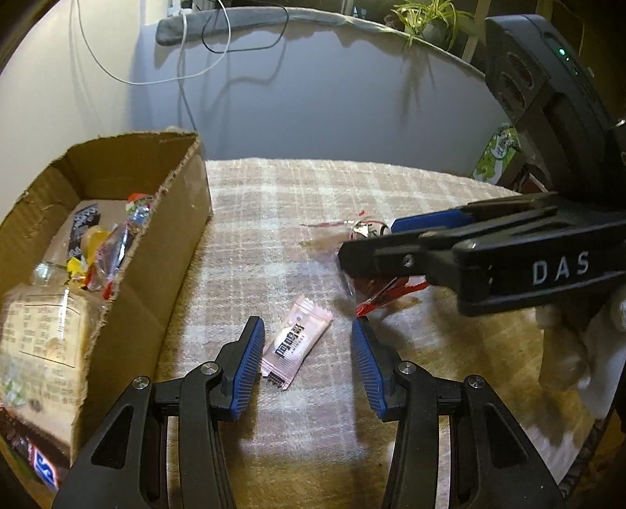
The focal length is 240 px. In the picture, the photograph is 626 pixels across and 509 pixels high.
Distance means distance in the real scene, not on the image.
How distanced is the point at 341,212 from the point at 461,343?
134mm

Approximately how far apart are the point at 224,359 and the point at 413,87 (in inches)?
29.63

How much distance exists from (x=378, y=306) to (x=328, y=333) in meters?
0.03

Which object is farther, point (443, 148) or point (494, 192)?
point (443, 148)

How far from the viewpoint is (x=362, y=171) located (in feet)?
0.75

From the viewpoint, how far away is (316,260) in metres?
0.16

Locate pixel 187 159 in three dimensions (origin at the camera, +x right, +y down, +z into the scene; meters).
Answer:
(-0.062, -0.052, 0.105)

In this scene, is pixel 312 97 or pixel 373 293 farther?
pixel 312 97

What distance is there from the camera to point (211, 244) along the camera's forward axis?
153 millimetres

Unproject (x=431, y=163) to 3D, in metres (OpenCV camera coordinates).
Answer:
(0.450, -0.353, 0.744)

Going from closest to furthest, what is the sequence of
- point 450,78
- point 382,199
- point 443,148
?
1. point 382,199
2. point 450,78
3. point 443,148

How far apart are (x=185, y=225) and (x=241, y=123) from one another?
54.7cm

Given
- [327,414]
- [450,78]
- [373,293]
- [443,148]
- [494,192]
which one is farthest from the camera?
[443,148]

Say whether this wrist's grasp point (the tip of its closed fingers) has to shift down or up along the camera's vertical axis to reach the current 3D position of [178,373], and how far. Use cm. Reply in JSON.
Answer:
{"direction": "down", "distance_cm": 2.4}

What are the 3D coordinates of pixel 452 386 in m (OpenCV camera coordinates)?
(0.051, 0.044, 0.065)

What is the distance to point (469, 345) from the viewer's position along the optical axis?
5.23 inches

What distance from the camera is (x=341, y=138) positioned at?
63.0cm

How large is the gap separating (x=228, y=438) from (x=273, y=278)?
0.10 metres

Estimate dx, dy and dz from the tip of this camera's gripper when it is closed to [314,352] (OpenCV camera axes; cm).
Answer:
(0.4, 1.4, -0.9)

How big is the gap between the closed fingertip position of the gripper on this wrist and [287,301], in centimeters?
1.8

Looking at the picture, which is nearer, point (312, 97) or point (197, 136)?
point (197, 136)

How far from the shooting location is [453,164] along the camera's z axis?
29.66 inches

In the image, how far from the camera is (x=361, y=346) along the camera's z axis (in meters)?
0.10

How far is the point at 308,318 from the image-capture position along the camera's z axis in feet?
0.42

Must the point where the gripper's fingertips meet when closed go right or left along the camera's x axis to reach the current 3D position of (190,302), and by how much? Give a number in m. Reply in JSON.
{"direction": "left", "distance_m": 0.068}

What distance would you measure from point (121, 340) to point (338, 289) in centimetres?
12.0

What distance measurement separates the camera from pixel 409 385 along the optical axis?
2.63 inches
